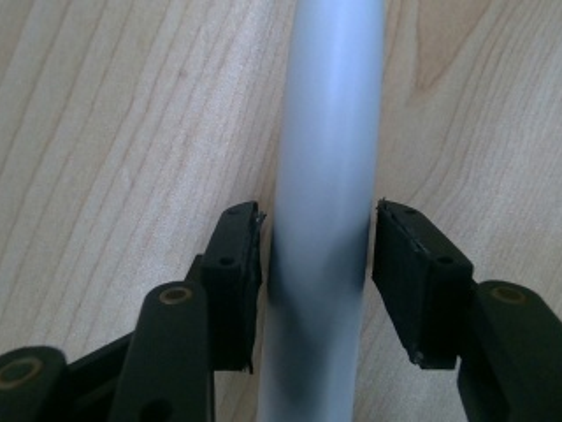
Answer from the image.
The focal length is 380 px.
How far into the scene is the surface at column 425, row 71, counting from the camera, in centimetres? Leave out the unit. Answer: 11.0
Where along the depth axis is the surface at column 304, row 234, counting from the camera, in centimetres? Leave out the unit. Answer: 8.1
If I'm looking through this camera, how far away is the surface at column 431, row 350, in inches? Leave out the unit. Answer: 2.9
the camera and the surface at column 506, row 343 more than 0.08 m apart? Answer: no
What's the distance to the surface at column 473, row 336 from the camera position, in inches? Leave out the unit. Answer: 2.6
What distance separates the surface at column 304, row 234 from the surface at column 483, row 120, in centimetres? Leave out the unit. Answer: 7.0
